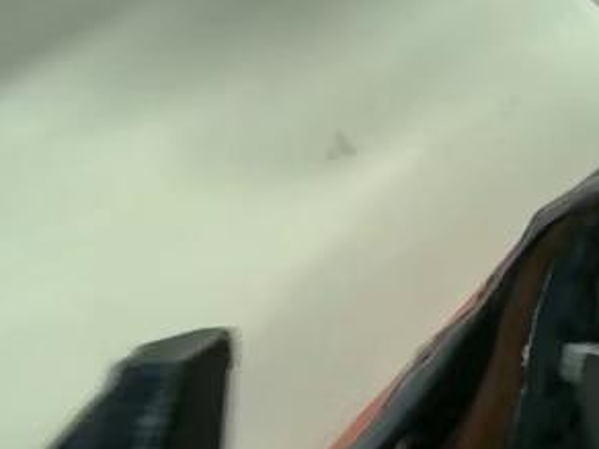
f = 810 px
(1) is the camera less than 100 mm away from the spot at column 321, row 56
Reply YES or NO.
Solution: NO.
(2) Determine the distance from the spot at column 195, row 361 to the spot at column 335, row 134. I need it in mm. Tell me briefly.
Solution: The distance is about 222 mm.
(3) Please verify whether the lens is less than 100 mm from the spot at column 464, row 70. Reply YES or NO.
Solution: NO.
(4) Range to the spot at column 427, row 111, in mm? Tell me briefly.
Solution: 296 mm.
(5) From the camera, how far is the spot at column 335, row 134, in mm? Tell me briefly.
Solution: Depth: 298 mm.
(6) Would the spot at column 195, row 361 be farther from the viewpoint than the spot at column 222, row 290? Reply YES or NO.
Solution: NO.
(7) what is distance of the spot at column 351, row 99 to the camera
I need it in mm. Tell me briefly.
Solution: About 303 mm.
